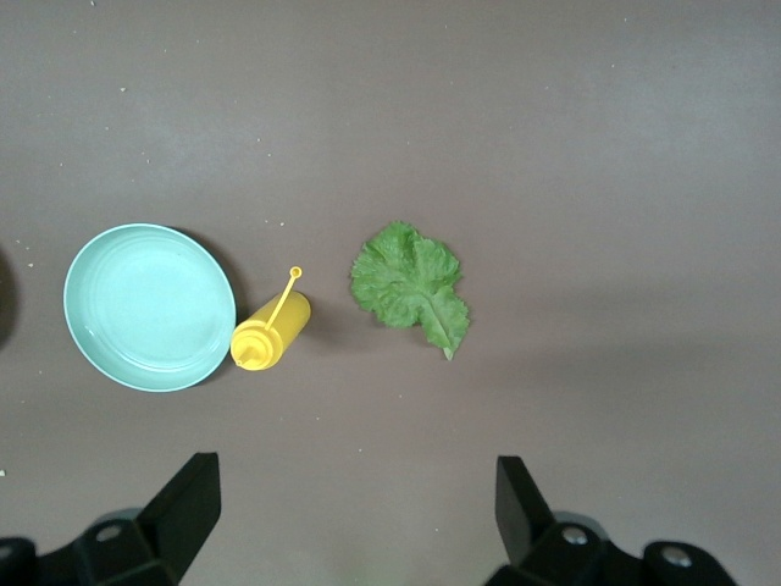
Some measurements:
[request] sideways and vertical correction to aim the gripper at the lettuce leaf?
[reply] I'd say 2.8 cm right and 4.0 cm up.
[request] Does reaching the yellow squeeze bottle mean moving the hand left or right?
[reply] It's left for the yellow squeeze bottle.
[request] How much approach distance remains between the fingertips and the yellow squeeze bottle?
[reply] 24.7 cm more.
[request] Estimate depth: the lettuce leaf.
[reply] The depth is 53.7 cm.
